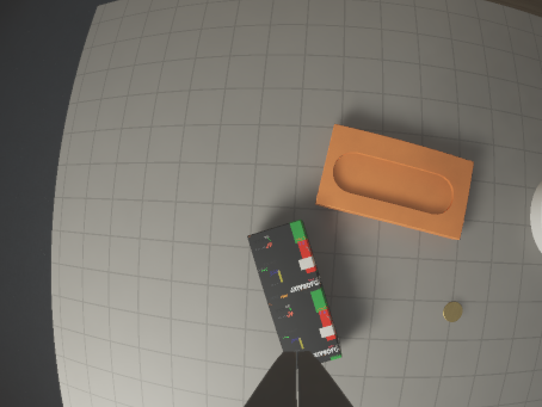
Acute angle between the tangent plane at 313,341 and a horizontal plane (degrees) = 0
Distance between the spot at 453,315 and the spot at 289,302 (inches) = 5.5
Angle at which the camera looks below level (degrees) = 80
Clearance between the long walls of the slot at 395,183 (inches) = 1.3
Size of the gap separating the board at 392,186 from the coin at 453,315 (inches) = 2.1
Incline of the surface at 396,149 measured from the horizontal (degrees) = 0
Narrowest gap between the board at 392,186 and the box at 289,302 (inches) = 0.6
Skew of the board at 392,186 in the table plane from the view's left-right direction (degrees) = 14
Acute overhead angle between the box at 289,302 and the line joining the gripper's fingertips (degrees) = 74
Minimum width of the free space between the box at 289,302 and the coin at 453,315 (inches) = 3.6
